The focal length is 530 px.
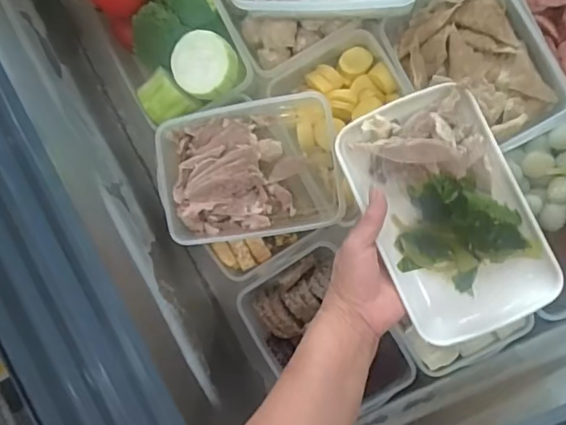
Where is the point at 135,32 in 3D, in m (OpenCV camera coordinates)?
(-0.153, -0.186, 0.551)

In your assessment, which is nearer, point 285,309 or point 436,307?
point 436,307

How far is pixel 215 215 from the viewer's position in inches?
21.81

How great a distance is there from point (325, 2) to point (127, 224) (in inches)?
11.36

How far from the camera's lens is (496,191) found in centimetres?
46.4

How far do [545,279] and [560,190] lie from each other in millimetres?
128

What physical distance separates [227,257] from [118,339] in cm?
17.6

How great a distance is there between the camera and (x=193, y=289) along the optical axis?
2.008 feet

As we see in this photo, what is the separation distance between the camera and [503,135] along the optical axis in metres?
0.529

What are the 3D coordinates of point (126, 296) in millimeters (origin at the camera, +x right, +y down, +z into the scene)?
(-135, 72, 457)

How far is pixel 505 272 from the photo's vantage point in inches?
18.06

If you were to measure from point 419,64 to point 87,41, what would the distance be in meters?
0.406

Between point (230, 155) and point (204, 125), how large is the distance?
42 mm

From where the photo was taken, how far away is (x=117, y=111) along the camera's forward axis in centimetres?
65.7

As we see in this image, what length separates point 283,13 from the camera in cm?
52.5

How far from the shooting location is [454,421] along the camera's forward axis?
0.444 meters

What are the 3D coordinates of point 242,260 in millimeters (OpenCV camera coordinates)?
(-44, 53, 579)

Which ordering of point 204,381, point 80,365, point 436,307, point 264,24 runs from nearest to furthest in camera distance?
1. point 80,365
2. point 436,307
3. point 204,381
4. point 264,24

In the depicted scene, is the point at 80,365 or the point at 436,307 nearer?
the point at 80,365

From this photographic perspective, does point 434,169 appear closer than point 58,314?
No

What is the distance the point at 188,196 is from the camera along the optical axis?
0.539m

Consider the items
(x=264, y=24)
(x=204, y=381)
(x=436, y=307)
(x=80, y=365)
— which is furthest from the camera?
(x=264, y=24)

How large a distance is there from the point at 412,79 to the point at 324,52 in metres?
0.096
